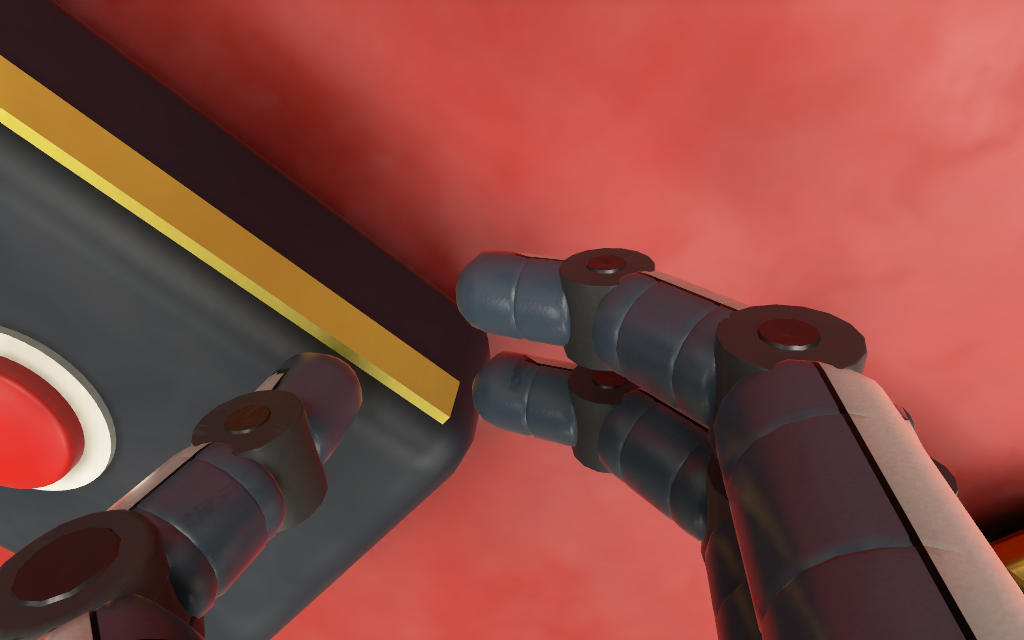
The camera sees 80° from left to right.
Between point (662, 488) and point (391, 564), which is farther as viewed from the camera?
point (391, 564)

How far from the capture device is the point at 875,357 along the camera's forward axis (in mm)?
204

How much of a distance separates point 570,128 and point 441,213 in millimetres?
48

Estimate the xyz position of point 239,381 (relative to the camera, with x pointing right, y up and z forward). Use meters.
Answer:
(-0.064, -0.015, 0.144)

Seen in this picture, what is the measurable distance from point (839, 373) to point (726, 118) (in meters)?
0.12

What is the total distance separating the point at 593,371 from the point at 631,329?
0.03 m

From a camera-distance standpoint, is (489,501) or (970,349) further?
(489,501)

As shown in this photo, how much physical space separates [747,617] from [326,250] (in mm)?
135

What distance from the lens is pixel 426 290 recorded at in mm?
188

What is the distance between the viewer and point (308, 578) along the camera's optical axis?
7.06 inches

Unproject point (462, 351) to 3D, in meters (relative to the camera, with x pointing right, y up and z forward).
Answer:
(-0.014, -0.009, 0.178)

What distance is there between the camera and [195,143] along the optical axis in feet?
0.53

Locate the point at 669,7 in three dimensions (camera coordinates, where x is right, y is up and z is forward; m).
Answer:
(0.041, 0.082, 0.159)

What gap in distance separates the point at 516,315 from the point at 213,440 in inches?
2.24

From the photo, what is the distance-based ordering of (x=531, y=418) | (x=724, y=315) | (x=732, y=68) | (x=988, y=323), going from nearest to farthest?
(x=724, y=315)
(x=531, y=418)
(x=732, y=68)
(x=988, y=323)

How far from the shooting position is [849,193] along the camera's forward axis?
0.18 metres

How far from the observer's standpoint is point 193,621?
91 millimetres

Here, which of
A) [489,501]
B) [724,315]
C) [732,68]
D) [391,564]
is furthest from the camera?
[391,564]

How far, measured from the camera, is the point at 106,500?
0.554 ft

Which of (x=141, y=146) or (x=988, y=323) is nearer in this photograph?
(x=141, y=146)

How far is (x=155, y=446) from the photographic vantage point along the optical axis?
15.7 cm

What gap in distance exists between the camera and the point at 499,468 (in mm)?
244

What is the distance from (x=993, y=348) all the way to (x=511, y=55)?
0.18 meters
